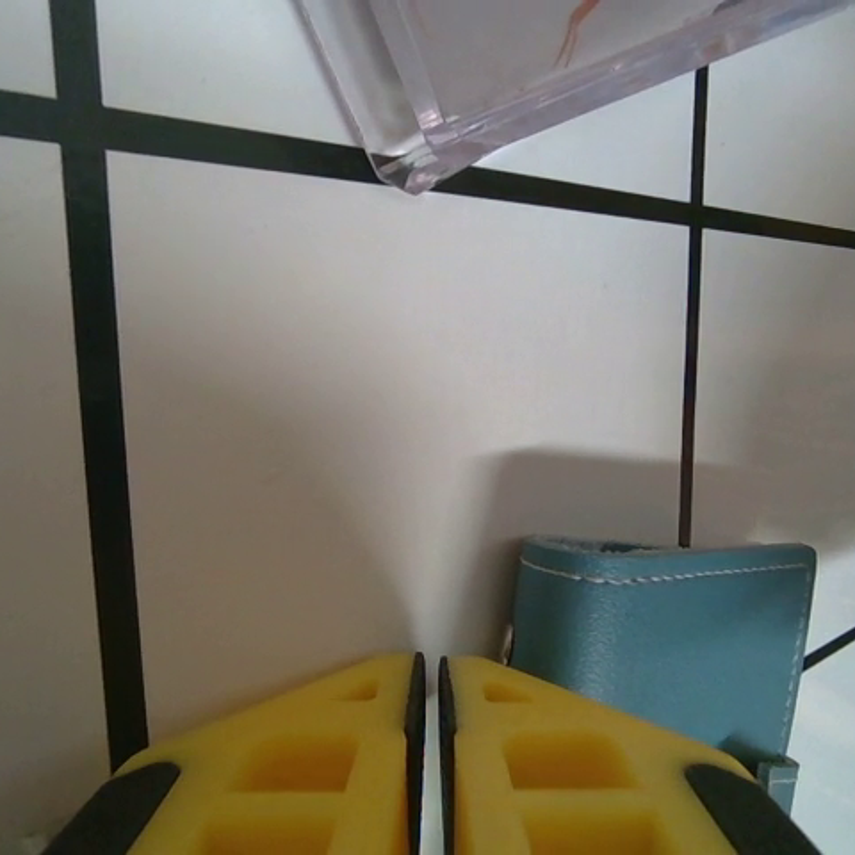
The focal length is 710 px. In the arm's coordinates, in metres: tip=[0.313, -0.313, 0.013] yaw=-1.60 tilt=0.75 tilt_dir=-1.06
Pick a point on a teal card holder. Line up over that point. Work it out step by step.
Teal card holder: at (667, 643)
Going straight down, the gripper lands at: (415, 678)
Gap right in the image ≈ 0.032 m
Gap up in the image ≈ 0.003 m
Image right, in the arm's axes = (cos(yaw), sin(yaw)) = (cos(-1.60), sin(-1.60)) = (-0.029, -1.000)
Image up, in the arm's axes = (-sin(yaw), cos(yaw)) = (1.000, -0.029)
Move = gap right * image right + gap up * image up = 0.032 * (-0.029, -1.000) + 0.003 * (1.000, -0.029) = (0.002, -0.032) m
Target = tip + move = (0.313, -0.313) + (0.002, -0.032) = (0.315, -0.345) m
Length of the move = sqrt(0.002^2 + (-0.032)^2) = 0.032 m
Lined up before moving (within 0.02 m)? 0.032 >= 0.02, so no
